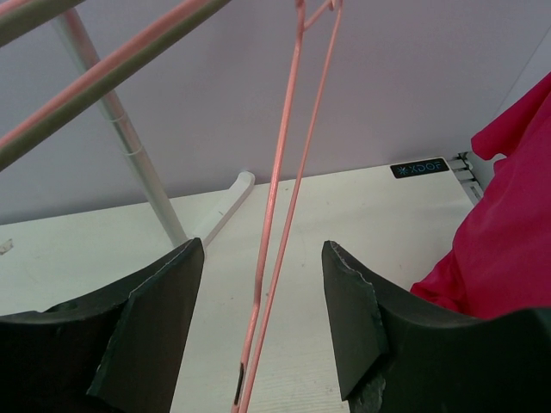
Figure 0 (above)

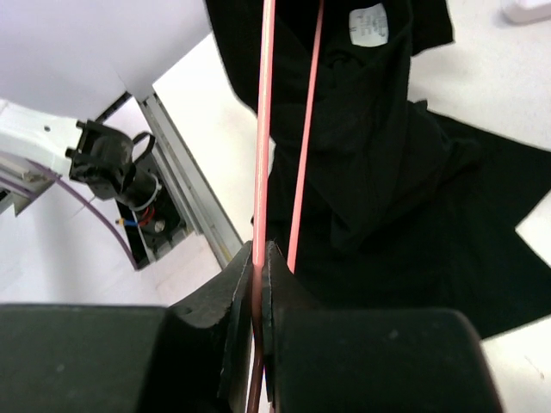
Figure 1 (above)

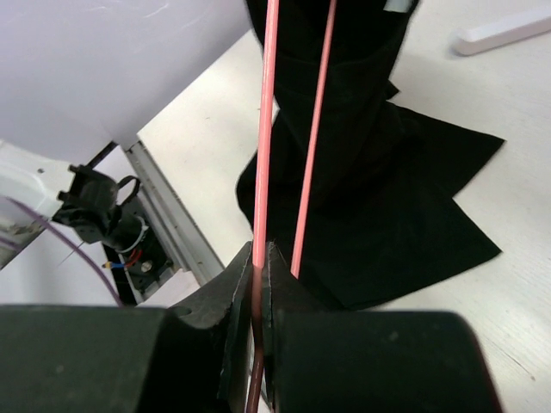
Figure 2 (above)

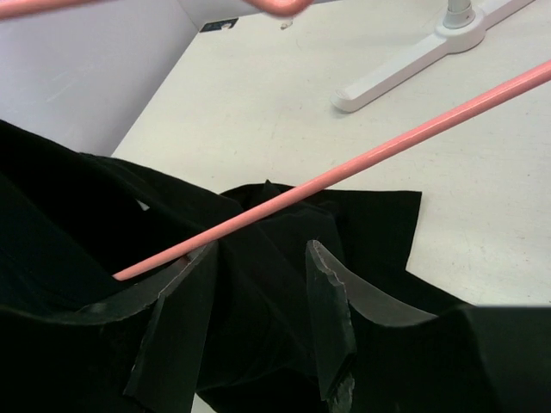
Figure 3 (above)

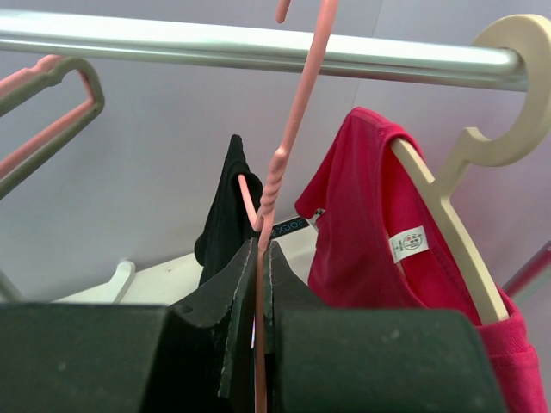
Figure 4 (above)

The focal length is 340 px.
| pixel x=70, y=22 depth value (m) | 0.167 |
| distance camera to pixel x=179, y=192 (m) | 0.589 |
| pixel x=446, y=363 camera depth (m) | 0.031 |
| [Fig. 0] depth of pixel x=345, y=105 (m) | 0.545 |
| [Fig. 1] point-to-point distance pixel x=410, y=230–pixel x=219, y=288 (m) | 0.307 |
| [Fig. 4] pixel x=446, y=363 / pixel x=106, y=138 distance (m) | 0.515 |
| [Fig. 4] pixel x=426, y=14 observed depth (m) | 0.456 |
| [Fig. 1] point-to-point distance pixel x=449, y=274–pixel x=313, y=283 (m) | 0.135 |
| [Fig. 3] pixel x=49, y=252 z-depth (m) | 0.130 |
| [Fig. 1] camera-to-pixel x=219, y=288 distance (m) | 0.090 |
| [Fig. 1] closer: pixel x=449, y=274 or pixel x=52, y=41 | pixel x=449, y=274 |
